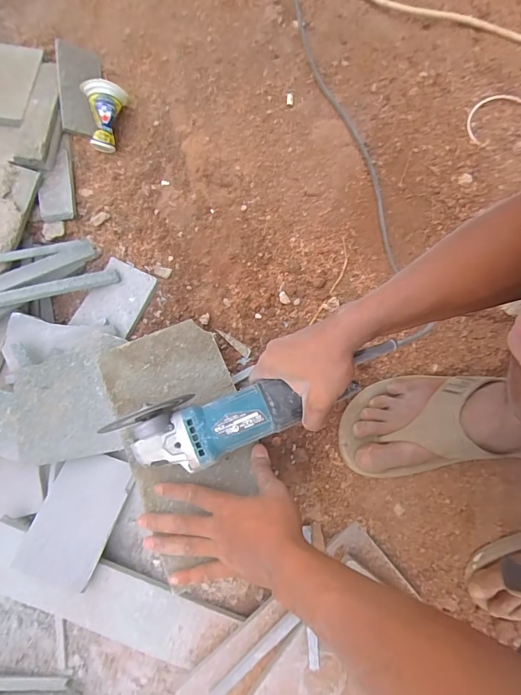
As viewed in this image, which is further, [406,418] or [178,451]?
[406,418]

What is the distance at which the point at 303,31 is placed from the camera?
1.955 ft

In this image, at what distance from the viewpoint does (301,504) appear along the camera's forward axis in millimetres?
499

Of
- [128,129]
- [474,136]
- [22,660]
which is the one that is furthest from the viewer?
[128,129]

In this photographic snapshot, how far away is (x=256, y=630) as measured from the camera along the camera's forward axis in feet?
1.522

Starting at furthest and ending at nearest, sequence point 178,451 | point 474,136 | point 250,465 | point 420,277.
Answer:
point 474,136, point 250,465, point 178,451, point 420,277

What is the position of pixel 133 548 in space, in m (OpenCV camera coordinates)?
(-0.171, 0.270, 0.504)

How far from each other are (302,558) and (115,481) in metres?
0.286

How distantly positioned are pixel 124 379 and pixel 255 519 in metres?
0.237

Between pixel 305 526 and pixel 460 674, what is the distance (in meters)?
0.288

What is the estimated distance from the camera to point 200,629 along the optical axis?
0.473m

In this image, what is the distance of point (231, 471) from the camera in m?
0.451

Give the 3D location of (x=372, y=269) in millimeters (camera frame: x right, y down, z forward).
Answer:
(166, -116, 557)

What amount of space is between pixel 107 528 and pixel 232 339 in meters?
0.296

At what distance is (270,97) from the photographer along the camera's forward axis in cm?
59.2

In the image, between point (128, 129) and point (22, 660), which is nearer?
point (22, 660)

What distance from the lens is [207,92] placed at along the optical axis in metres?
0.604

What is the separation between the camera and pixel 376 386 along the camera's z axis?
1.608 ft

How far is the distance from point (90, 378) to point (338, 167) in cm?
46.9

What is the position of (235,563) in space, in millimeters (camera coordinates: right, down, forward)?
(-26, 224, 391)

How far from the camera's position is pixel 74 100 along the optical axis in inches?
24.36

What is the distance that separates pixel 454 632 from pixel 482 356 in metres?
0.362

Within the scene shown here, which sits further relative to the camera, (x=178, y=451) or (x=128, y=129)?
(x=128, y=129)
